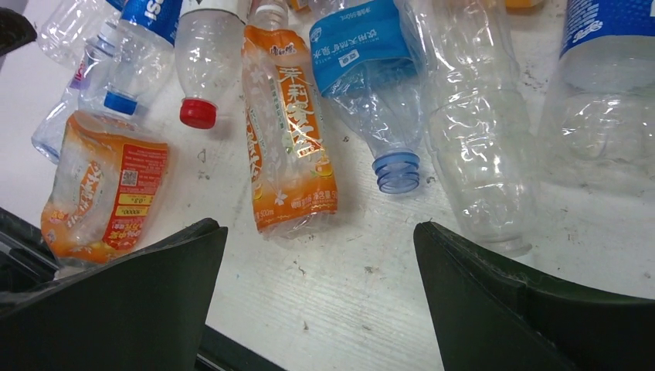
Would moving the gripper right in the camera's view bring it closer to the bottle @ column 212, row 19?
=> no
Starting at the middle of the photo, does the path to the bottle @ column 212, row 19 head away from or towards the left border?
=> towards
